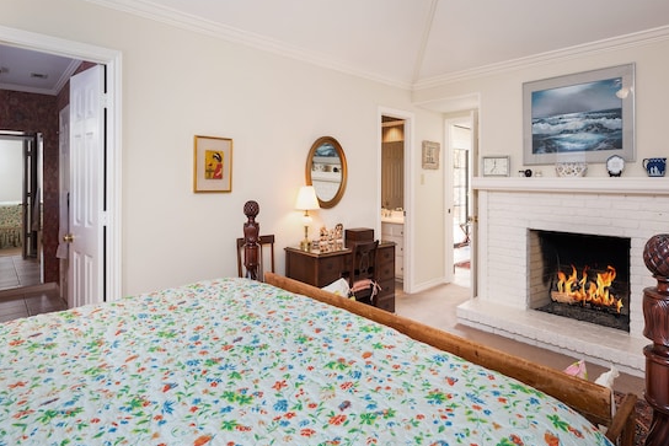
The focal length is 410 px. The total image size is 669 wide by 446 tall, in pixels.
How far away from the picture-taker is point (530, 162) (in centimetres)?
393

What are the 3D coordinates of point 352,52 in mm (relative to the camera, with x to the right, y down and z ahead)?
(184, -1736, 4084)

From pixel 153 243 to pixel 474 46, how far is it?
3.46 metres

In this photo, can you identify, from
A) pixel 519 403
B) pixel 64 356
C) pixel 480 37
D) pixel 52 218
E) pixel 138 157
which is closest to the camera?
pixel 519 403

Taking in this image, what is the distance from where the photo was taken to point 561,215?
12.2 ft

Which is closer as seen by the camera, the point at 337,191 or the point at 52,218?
the point at 337,191

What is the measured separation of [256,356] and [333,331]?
34 centimetres

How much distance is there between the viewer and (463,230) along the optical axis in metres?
8.88

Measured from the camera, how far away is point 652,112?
10.6 ft

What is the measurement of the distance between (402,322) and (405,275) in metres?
3.62

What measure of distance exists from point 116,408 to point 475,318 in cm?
357

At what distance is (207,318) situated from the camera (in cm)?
176

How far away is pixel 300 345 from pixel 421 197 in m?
4.17

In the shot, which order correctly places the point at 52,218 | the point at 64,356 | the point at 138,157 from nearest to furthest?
the point at 64,356, the point at 138,157, the point at 52,218

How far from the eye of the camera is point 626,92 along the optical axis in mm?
3341

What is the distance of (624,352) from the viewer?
3.07 m

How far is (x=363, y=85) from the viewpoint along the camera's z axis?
14.7 feet

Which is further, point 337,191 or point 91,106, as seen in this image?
point 337,191

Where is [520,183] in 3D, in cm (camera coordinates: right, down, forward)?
(181, -38, 387)

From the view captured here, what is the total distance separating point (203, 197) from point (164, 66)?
102 cm

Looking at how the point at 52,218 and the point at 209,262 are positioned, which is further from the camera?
the point at 52,218

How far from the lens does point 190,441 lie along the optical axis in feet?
3.01

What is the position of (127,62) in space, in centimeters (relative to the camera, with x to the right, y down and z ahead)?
(-146, -114, 291)
